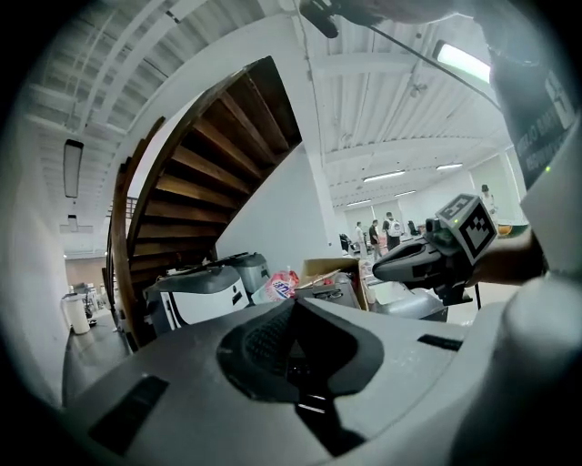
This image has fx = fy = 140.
Any idea how far pixel <334, 141> is from pixel <341, 276>?
(A) 2.12 m (B) 1.31 m
(A) 2.12 m

Can you tell how far pixel <174, 186> is from the camera?
(A) 0.96 m (B) 1.65 m (C) 2.84 m (D) 0.55 m
(A) 0.96 m

Find the depth of pixel <279, 268>.
(A) 1.90 m (B) 2.78 m (C) 5.97 m (D) 4.08 m
(A) 1.90 m

Taking 3 m as the threshold, is pixel <334, 141> beyond it from the camera?
(A) Yes (B) No
(B) No

Need depth of pixel <341, 276> from the camera.
(A) 0.83 m (B) 1.26 m
(B) 1.26 m

Work out how far pixel <383, 309> is from the camera's viewpoint.
(A) 0.43 m (B) 2.82 m (C) 1.51 m (D) 0.81 m
(D) 0.81 m

